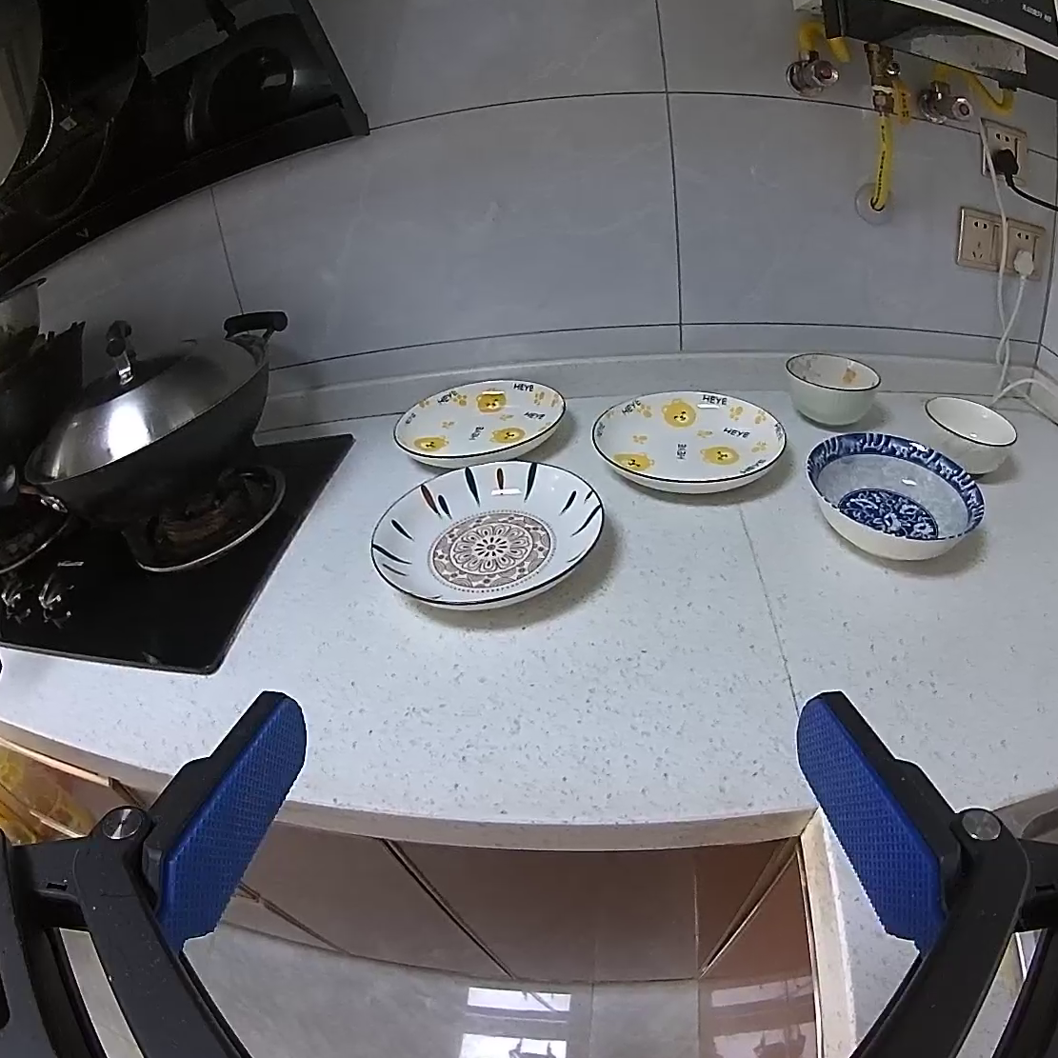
Operator: I want the one farther from the camera, the blue-patterned bowl or the speckled white countertop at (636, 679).
Robot: blue-patterned bowl
Operator: Before the grasp: does the mandala-pattern plate at (489, 534) fit within a 13 centimeters grip aperture? (Y/N)
Robot: N
Operator: closest to cam between the bear-print plate at (479, 421) and the mandala-pattern plate at (489, 534)?
Robot: mandala-pattern plate
